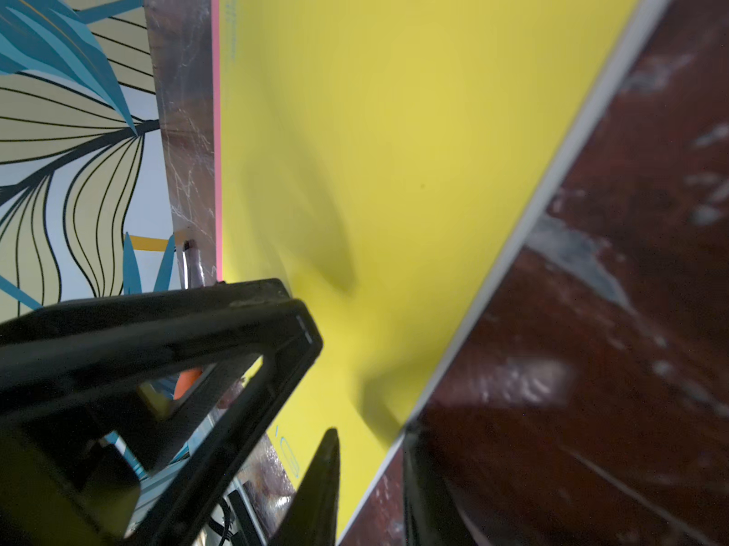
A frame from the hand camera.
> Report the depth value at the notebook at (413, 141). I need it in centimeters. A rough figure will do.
7 centimeters.
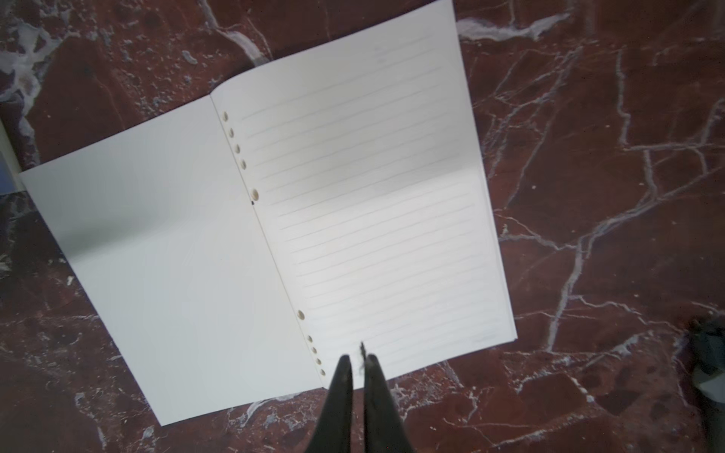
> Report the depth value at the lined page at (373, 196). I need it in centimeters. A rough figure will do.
17 centimeters.
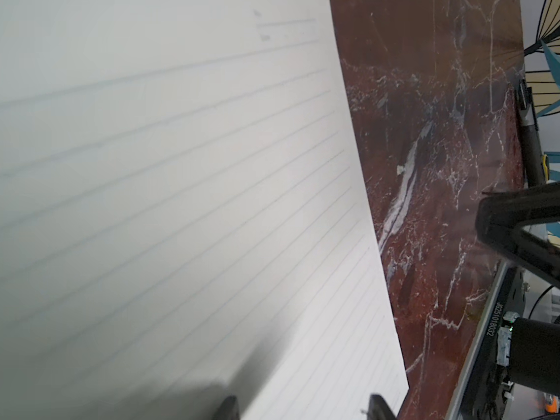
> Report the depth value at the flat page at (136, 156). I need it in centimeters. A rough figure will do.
9 centimeters.
